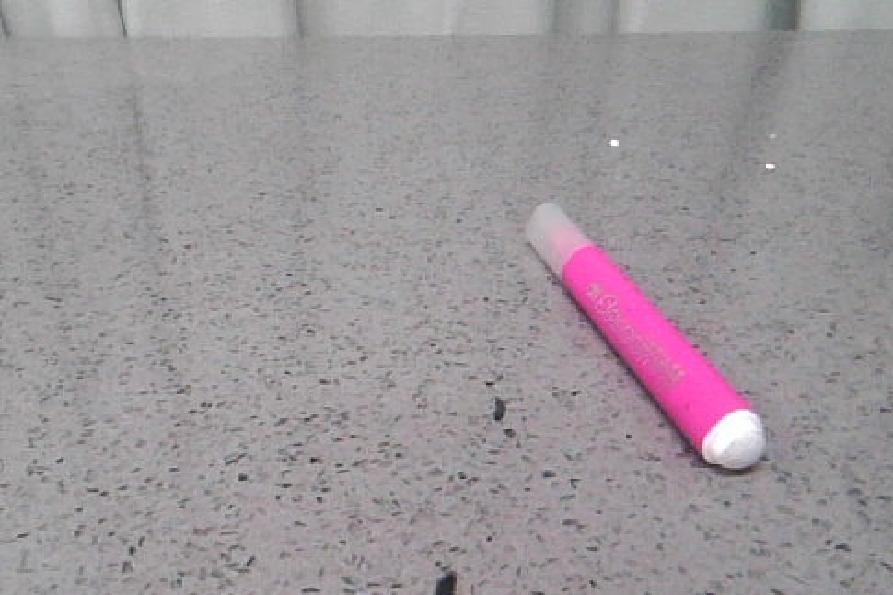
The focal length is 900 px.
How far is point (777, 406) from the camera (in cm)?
24.1
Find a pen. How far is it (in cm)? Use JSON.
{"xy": [709, 413], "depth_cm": 21.7}
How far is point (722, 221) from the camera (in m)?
0.340
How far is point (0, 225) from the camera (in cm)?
34.7
